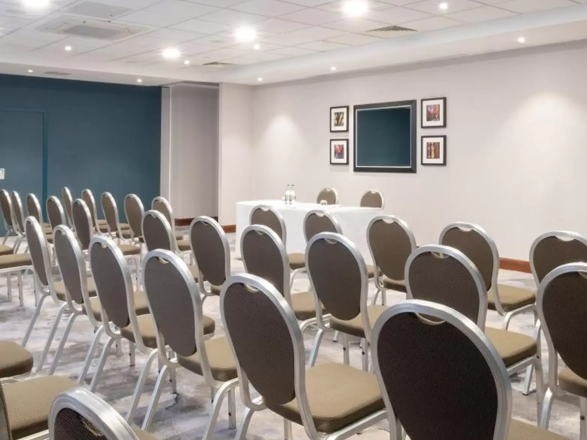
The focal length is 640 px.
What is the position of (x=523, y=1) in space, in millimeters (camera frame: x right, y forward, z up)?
(2193, 5927, 2083)

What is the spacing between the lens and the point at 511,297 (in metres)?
3.99

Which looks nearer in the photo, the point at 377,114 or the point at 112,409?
the point at 112,409

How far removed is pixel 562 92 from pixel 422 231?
8.89 feet

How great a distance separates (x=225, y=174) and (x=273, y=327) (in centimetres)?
979

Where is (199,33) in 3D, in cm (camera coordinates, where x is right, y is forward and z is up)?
(-112, 753, 223)

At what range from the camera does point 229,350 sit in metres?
2.84

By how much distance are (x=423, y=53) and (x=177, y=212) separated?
6367 millimetres

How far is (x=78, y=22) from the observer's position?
6.93m

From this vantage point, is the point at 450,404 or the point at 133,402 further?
the point at 133,402

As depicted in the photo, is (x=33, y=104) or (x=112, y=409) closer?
(x=112, y=409)

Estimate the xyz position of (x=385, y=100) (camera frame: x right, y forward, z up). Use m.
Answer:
(1.37, 9.44, 1.78)

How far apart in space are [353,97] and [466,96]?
2111 mm

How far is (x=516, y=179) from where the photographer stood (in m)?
7.90

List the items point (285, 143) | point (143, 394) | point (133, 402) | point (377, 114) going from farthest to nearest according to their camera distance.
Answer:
point (285, 143) > point (377, 114) > point (143, 394) > point (133, 402)

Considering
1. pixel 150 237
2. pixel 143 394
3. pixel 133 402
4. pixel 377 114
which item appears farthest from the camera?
pixel 377 114

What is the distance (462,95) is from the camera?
8396mm

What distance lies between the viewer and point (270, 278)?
12.3 ft

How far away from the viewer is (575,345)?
8.00 ft

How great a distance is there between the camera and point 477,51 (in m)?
7.83

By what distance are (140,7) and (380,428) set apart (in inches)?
186

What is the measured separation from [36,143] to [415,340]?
10859mm

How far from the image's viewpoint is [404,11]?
21.0 ft
